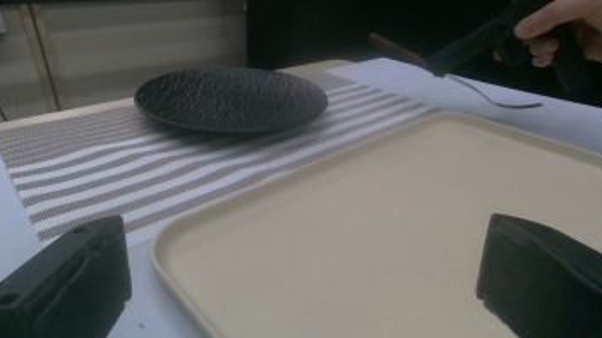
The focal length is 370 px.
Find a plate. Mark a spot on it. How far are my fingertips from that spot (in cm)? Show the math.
Where the fingertips would meet: at (298, 227), depth ≈ 11.2 cm
Plate: at (211, 98), depth ≈ 43.0 cm
Ahead = object depth - fingertip depth = 43.0 - 11.2 = 31.8 cm
Right of the fingertips ≈ -6.9 cm
Down from the fingertips ≈ -13.0 cm
Total distance = √(ahead² + right² + down²) = √(31.8² + (-6.9)² + (-13.0)²) = 35.0 cm
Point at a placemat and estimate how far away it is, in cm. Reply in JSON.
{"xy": [98, 165], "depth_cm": 31.0}
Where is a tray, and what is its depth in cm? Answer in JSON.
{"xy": [318, 270], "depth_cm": 21.3}
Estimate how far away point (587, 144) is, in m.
0.383
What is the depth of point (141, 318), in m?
0.184
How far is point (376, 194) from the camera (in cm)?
28.3
